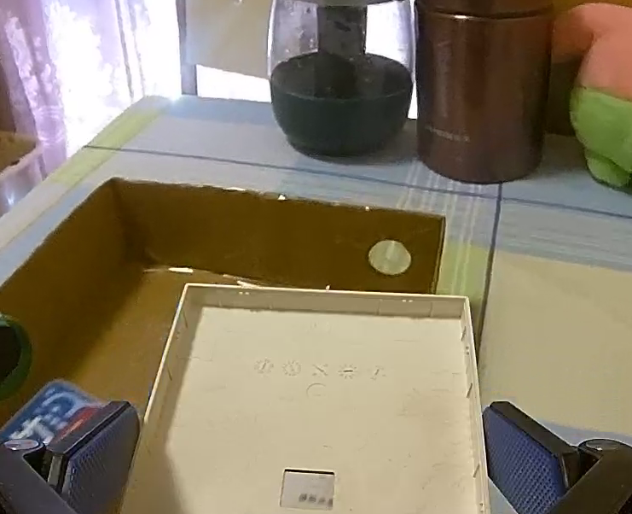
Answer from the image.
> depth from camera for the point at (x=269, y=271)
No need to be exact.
The depth is 40cm.
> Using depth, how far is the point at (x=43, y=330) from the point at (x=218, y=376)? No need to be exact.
That's roughly 22cm.
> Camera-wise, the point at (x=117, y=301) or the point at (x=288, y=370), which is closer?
The point at (x=288, y=370) sits closer.
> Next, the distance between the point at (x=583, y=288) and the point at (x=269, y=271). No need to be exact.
I'd say 20cm.
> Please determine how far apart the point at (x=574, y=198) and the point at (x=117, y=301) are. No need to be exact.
35cm
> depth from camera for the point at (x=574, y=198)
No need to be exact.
Roughly 48cm.
